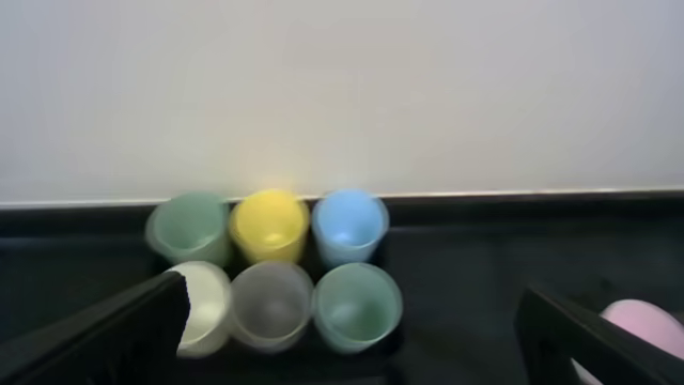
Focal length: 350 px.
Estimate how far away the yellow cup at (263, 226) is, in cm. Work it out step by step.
Physical size ≈ 8.0 cm
Edge pixels: (230, 226), (307, 226)
Size in the image = 307 - 230 = 77 px
Depth = focal length · physical size / size in the image = 350 · 8.0 / 77 = 36.4 cm
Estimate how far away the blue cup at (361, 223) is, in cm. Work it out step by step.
Physical size ≈ 8.1 cm
Edge pixels: (314, 233), (388, 218)
Size in the image = √((388 - 314)² + (233 - 218)²) = 76 px
Depth = focal length · physical size / size in the image = 350 · 8.1 / 76 = 37.3 cm
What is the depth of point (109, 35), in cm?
27.8
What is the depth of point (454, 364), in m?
0.367
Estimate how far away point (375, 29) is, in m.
0.284
